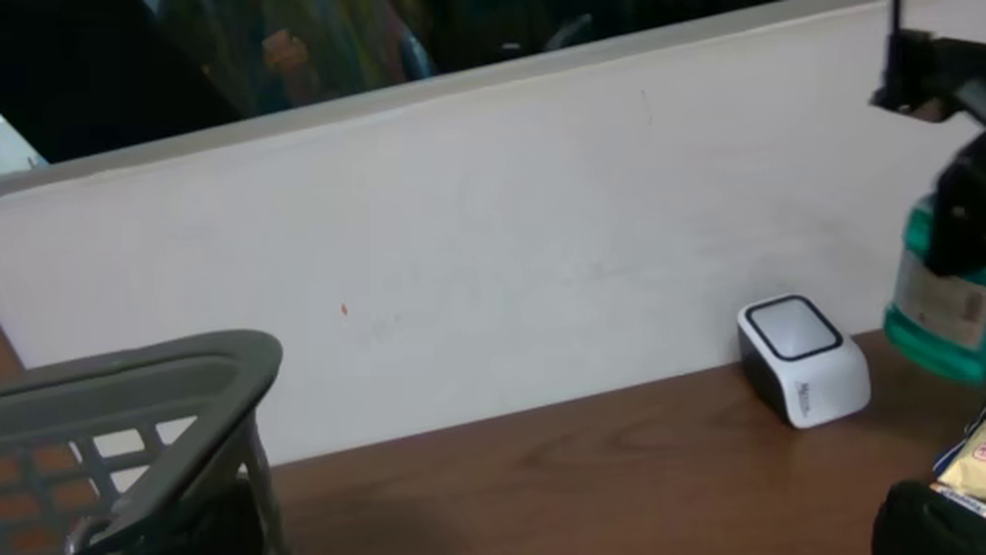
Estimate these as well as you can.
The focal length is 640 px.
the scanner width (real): 111 millimeters
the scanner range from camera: 587 millimeters
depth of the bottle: 380 millimeters
